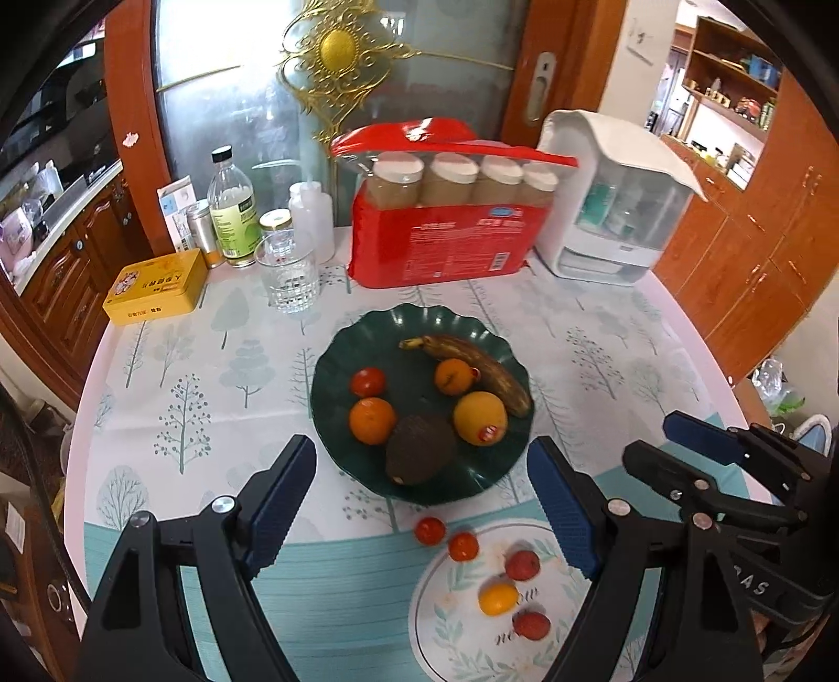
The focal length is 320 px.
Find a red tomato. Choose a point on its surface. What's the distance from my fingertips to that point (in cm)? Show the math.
Where the fingertips would meet: at (416, 439), depth ≈ 13.1 cm
Red tomato: at (368, 382), depth ≈ 33.5 cm
Forward = object depth − fingertip depth = 33.5 − 13.1 = 20.4 cm
Right of the fingertips ≈ -5.1 cm
Down from the fingertips ≈ -0.7 cm
Distance = √(forward² + right² + down²) = √(20.4² + (-5.1)² + (-0.7)²) = 21.0 cm
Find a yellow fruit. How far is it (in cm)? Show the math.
Position in the image: (479, 415)
Opposite edges: (453, 418), (507, 418)
Size in pixels = 507 − 453 = 54 px
True size ≈ 5.4 cm
Depth = focal length × true size / size in pixels = 320 × 5.4 / 54 = 32.0 cm
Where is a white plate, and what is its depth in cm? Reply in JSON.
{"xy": [444, 621], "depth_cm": 22.3}
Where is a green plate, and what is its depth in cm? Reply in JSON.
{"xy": [371, 342], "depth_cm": 38.6}
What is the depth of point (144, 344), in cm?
35.4
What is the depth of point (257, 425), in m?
0.318
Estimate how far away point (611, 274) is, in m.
0.540
